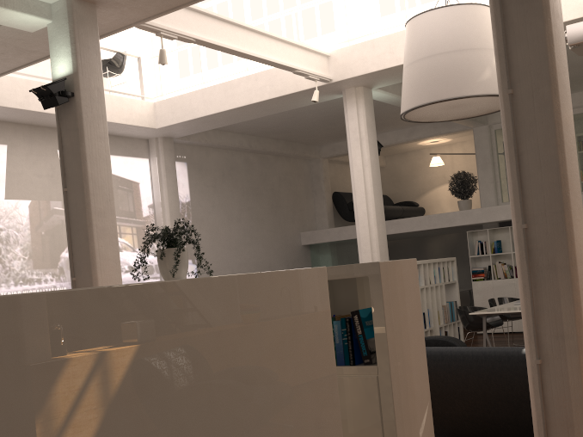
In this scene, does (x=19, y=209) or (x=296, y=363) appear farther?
(x=19, y=209)

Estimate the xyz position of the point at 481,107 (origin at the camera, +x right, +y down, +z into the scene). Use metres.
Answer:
(2.25, -1.32, 9.20)

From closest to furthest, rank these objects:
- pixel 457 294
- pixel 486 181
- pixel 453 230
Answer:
pixel 457 294 → pixel 486 181 → pixel 453 230

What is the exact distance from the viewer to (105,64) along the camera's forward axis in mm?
14433

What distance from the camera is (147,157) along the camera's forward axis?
52.6 ft

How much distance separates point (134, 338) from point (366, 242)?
10.4 m

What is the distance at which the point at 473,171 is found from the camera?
902 inches

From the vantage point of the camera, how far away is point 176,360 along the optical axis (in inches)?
122

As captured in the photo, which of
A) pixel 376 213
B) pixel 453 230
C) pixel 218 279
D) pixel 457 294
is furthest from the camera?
pixel 453 230

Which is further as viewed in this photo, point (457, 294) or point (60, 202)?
point (457, 294)

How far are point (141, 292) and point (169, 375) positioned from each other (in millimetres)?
366

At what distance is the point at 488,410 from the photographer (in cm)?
625

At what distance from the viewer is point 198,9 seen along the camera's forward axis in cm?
1004

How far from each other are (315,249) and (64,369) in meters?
18.2

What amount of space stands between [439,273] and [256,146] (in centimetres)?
601

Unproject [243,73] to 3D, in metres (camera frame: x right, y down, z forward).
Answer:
(-0.87, -2.63, 14.03)

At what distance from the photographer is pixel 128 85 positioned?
48.9 feet

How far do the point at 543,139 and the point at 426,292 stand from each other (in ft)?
31.0

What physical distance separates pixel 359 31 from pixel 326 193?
799 centimetres

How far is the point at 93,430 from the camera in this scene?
2.70 metres

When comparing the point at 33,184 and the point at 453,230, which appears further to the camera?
the point at 453,230

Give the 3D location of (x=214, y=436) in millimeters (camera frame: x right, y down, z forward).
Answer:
(-331, 938, 3231)

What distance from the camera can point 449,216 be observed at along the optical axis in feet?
59.7
